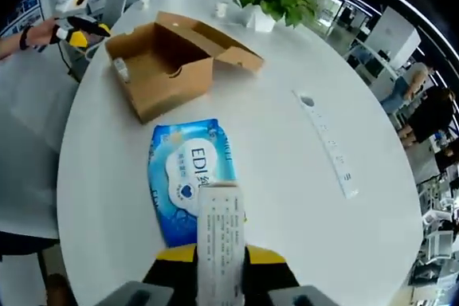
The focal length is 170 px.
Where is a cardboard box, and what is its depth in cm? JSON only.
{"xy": [168, 54], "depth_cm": 36.6}
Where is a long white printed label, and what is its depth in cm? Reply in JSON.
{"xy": [221, 245], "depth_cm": 8.7}
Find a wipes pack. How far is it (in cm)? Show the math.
Location: (190, 153)
Endpoints: (151, 189), (234, 174)
Apparent span = sqrt((234 - 151)^2 + (189 - 174)^2) = 84 px
Actual span: about 11.6 cm
Depth = focal length * actual span / apparent span = 170 * 11.6 / 84 = 23.5 cm
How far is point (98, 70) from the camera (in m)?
0.338
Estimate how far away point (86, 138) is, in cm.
25.7
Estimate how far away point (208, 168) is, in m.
0.227
